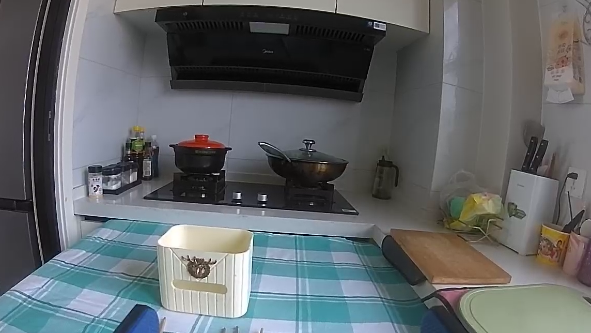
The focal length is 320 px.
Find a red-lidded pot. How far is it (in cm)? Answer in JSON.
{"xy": [201, 154], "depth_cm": 114.7}
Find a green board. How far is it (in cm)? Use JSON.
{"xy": [545, 329], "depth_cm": 37.4}
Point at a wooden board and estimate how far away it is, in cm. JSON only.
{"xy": [445, 259], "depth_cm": 66.0}
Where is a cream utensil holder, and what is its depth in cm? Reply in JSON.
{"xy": [204, 264], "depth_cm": 50.1}
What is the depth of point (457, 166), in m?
1.036
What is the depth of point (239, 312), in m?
0.535
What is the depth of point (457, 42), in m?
0.923
